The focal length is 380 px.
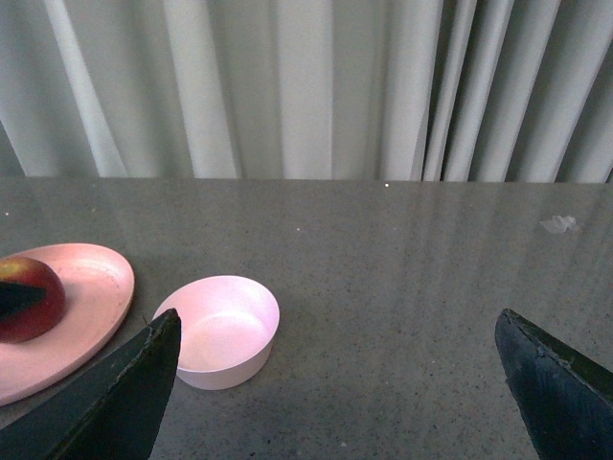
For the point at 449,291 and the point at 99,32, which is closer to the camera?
the point at 449,291

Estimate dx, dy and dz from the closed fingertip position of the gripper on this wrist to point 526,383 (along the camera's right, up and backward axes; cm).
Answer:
(4.3, -1.2, 1.2)

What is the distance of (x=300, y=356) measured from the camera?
380 mm

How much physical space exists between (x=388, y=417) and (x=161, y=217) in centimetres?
45.3

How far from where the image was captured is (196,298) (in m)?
0.408

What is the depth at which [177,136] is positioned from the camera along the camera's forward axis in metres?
0.721

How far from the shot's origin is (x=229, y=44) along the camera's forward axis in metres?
0.622

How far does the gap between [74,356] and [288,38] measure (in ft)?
1.704

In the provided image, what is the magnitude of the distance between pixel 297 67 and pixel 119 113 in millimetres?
323

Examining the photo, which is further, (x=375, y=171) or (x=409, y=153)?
(x=375, y=171)

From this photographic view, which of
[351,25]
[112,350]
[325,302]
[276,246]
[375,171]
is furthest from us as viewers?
[375,171]

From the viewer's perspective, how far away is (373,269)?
496mm

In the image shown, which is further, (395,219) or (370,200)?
(370,200)

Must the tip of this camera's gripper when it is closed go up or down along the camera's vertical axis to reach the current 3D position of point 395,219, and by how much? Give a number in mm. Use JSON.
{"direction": "up", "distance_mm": 46}

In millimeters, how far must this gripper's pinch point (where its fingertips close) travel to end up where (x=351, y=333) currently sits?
319

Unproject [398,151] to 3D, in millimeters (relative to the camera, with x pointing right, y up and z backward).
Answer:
(164, 148, -681)

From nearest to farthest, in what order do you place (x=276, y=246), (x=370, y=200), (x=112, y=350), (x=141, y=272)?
(x=112, y=350) → (x=141, y=272) → (x=276, y=246) → (x=370, y=200)

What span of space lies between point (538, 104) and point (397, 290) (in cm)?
43.5

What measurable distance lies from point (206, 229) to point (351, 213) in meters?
0.231

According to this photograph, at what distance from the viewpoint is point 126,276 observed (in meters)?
0.456

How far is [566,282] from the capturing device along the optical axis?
1.560ft

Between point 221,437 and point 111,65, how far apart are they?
596 millimetres

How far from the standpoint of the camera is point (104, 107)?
2.130 ft

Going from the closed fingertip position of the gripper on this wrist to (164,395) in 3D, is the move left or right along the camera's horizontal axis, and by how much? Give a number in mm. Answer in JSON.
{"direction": "left", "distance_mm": 42}

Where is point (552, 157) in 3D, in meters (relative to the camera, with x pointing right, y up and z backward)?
(0.433, 0.136, -0.667)

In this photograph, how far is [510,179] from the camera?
2.386 feet

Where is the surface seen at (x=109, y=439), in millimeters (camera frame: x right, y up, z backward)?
(-36, -38, -70)
